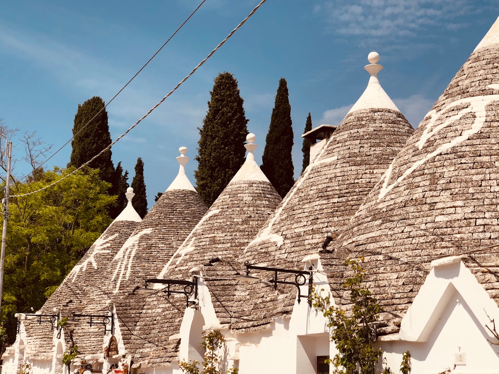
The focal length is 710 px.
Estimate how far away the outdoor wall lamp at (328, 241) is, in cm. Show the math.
Opposite edges: (331, 232), (325, 253)
True size ~ 32.7 cm
Size in pixels = sqrt((331 - 325)**2 + (253 - 232)**2) = 22 px
Distance = focal length * true size / size in pixels = 710 * 32.7 / 22 = 1055.3 cm
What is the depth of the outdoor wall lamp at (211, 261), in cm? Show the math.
Opposite edges: (203, 265), (221, 257)
True size ~ 40.9 cm
Size in pixels = sqrt((221 - 203)**2 + (265 - 257)**2) = 20 px
Distance = focal length * true size / size in pixels = 710 * 40.9 / 20 = 1452.0 cm
